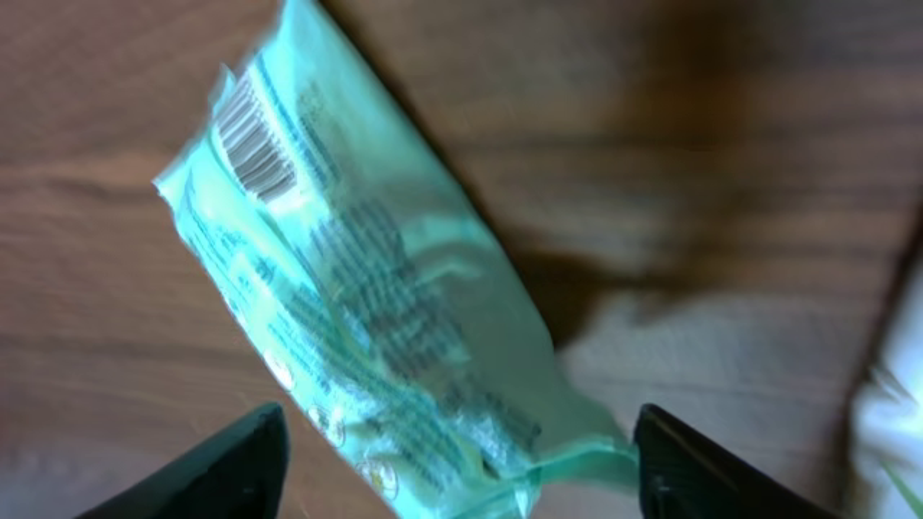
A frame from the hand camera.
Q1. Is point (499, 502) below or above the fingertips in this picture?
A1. below

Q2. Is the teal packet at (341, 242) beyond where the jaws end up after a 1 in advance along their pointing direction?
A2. no

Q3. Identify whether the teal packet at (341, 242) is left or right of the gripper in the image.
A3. left

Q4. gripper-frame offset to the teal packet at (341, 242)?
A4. 0.9 in left, 1.4 in up and 0.5 in forward

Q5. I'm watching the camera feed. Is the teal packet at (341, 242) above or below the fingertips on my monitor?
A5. above

